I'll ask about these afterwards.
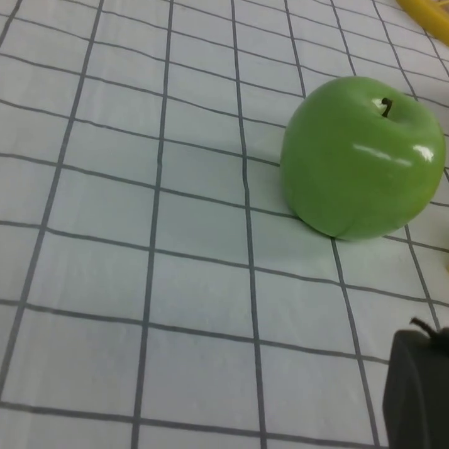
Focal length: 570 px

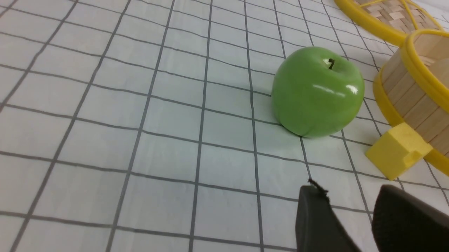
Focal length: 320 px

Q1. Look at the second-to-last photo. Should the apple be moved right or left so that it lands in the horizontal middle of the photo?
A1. Left.

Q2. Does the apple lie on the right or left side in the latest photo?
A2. Right.

